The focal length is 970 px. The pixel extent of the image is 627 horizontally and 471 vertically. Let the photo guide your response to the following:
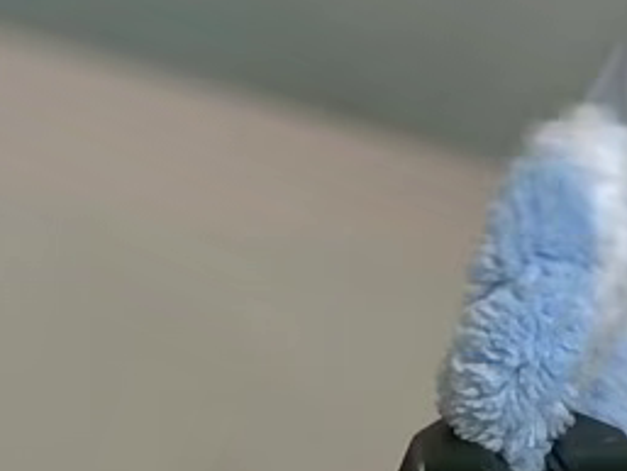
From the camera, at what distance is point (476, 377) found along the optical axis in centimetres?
8.1

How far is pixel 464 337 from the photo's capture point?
83 millimetres

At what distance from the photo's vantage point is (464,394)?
0.265 ft

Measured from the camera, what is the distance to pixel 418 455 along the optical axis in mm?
77

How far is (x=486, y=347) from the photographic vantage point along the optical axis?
82mm

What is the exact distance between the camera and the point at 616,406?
3.75 inches

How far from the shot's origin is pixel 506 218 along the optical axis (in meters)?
0.086

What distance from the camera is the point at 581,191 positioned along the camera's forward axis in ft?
0.278
